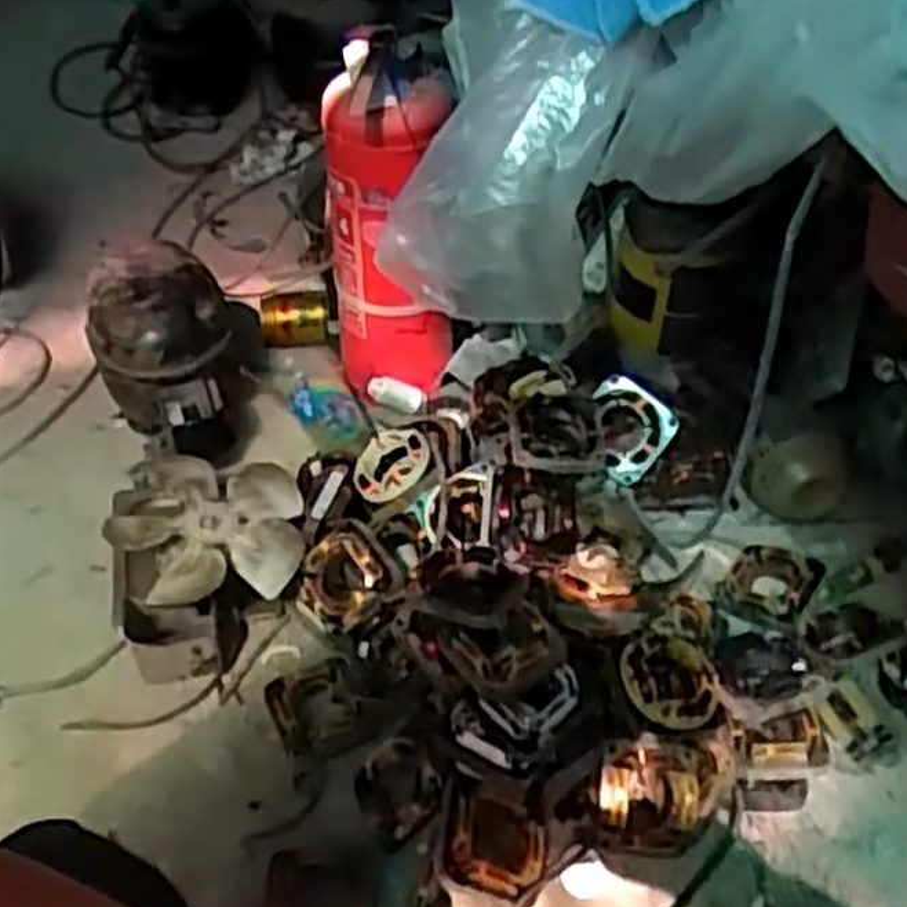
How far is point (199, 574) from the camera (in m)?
1.01
